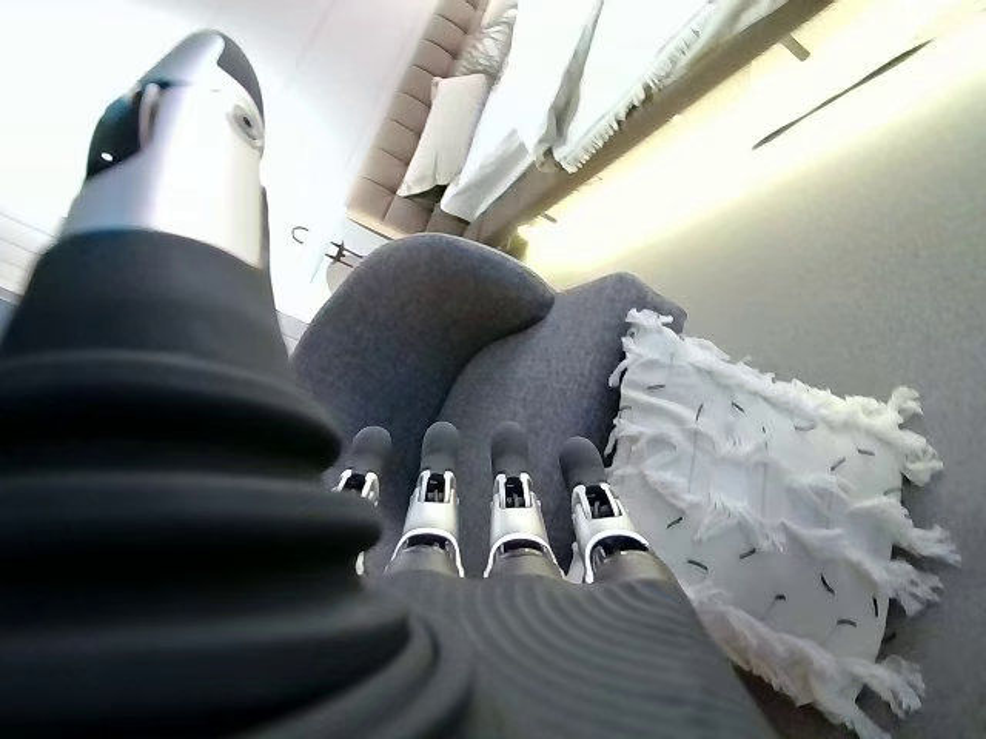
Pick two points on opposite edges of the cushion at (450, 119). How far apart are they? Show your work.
True size ~ 60.2 cm
Edges: (426, 189), (466, 76)
Size in pixels = sqrt((466 - 426)**2 + (189 - 76)**2) = 120 px
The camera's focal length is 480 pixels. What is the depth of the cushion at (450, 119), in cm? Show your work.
Depth = focal length * true size / size in pixels = 480 * 60.2 / 120 = 240.8 cm
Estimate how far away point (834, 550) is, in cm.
54.0
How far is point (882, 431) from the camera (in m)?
0.610
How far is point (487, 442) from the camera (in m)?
0.853
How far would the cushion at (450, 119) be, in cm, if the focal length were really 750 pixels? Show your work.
Depth = focal length * true size / size in pixels = 750 * 60.2 / 120 = 376.2 cm
